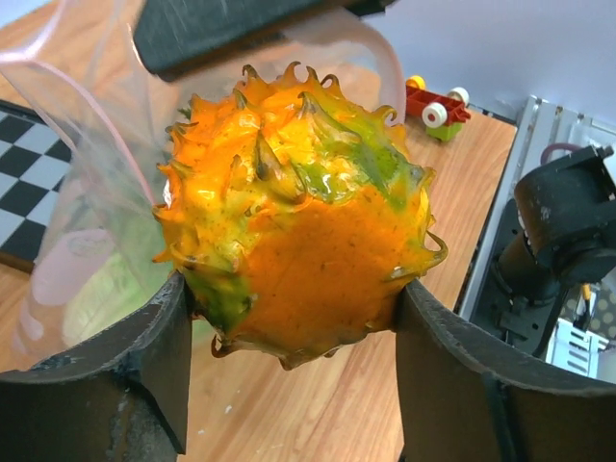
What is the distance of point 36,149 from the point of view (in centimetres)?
42.1

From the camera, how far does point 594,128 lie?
0.575 metres

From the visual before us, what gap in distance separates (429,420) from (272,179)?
2.77 inches

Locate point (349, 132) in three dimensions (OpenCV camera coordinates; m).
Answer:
(0.011, -0.026, 0.112)

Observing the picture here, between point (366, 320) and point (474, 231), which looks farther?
point (474, 231)

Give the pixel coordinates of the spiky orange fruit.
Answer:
(304, 202)

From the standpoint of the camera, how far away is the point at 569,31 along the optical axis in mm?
520

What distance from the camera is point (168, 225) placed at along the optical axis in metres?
0.115

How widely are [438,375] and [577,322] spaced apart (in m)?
0.393

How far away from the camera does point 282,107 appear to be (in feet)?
0.380

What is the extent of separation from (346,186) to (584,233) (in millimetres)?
271

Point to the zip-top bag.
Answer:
(83,144)

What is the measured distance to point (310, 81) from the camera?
0.121 metres

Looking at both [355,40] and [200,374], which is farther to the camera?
[200,374]

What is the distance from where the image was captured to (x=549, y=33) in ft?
1.746

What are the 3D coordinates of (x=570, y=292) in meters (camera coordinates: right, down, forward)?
(0.268, 0.063, 0.423)

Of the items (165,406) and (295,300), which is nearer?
(165,406)

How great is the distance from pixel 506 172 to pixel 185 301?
1.617 feet

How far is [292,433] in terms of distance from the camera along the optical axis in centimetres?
32.9
